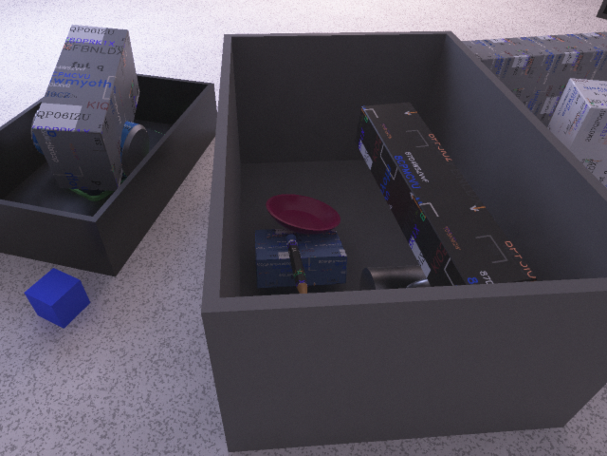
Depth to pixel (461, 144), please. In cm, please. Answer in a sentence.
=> I'd estimate 48.6 centimeters.
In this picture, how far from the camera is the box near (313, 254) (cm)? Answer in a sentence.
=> The box near (313, 254) sits about 41.2 centimeters away.
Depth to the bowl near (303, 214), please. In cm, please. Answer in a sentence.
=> It's roughly 48.0 centimeters from the lens.
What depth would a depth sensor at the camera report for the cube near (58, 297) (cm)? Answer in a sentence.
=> It's roughly 38.5 centimeters from the lens.
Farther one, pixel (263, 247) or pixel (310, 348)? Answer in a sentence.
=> Pixel (263, 247) lies farther out.
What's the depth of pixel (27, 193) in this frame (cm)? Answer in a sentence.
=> That's 53.7 centimeters.
